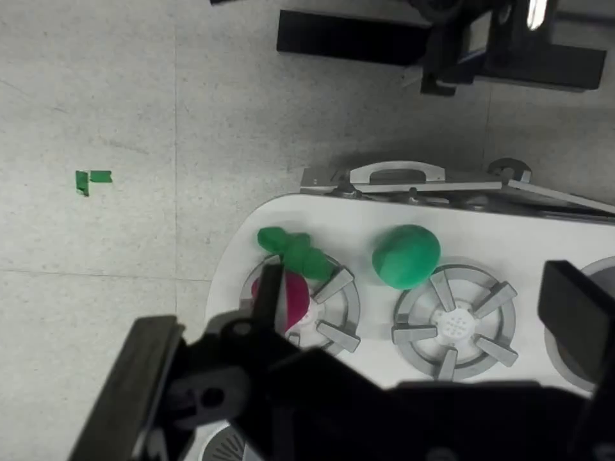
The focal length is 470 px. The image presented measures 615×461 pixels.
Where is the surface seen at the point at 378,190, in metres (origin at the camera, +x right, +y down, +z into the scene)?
(0.088, -0.049, 0.576)

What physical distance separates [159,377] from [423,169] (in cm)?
56.5

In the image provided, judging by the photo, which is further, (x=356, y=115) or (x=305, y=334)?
(x=356, y=115)

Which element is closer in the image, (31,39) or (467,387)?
(467,387)

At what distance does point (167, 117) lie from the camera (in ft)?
3.204

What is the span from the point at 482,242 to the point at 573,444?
46.0 centimetres

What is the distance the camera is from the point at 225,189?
3.286 feet

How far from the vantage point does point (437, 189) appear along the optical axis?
59.6 cm

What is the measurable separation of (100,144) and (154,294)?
0.336m

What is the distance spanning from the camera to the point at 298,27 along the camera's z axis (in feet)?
2.957

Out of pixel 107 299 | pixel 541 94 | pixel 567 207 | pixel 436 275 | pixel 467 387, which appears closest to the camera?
pixel 467 387

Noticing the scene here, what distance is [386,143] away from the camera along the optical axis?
0.963 meters

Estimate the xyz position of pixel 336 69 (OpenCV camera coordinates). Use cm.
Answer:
(5.9, -32.2, 93.7)

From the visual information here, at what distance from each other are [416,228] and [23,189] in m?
0.893

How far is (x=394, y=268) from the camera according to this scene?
0.464 meters

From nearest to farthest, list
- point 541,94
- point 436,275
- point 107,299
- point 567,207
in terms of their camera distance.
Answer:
point 436,275
point 567,207
point 541,94
point 107,299

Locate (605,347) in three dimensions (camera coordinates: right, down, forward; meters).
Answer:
(0.080, 0.032, 0.123)

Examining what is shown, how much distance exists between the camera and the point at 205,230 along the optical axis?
1021mm

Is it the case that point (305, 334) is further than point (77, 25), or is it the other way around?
point (77, 25)

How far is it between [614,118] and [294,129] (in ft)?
2.149

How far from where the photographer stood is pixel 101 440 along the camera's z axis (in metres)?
0.082

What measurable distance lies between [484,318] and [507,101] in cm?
59.1

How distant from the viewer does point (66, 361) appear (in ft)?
3.597
